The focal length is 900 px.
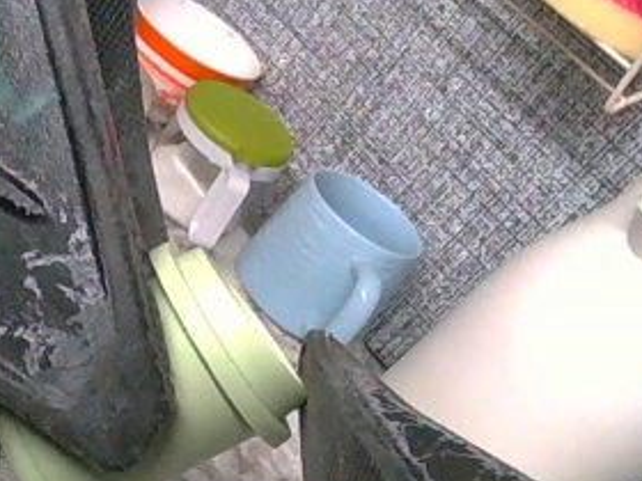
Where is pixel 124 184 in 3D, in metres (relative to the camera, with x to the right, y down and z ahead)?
(-0.027, -0.008, 0.122)

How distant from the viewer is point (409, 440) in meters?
0.102

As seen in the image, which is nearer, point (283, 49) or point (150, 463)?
point (150, 463)

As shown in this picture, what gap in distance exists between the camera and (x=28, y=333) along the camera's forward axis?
115 mm

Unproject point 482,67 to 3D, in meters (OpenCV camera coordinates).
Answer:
(0.109, -0.120, 0.654)

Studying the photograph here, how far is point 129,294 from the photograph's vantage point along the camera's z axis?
0.381ft

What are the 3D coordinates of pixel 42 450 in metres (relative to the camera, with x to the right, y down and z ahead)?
(-0.041, 0.031, 0.127)

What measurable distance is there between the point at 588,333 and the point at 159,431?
377 mm

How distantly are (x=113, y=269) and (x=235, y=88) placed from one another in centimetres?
55.3

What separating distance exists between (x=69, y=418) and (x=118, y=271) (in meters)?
0.020

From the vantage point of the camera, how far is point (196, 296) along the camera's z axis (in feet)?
0.431

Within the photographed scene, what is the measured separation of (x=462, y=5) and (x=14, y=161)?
1.897ft

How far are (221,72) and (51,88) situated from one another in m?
0.570

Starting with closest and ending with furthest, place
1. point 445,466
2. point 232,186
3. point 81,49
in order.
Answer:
point 445,466
point 81,49
point 232,186

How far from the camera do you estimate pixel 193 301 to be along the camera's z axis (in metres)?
0.130

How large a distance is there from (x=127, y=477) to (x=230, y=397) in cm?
2.1

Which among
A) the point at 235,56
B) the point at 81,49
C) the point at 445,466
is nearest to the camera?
the point at 445,466

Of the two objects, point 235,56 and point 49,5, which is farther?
point 235,56

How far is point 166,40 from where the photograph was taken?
66.3 cm

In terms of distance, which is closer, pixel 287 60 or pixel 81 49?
pixel 81 49

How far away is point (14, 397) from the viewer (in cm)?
11.3

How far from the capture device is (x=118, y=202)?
0.386ft

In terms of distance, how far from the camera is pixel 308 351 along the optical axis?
0.468 feet
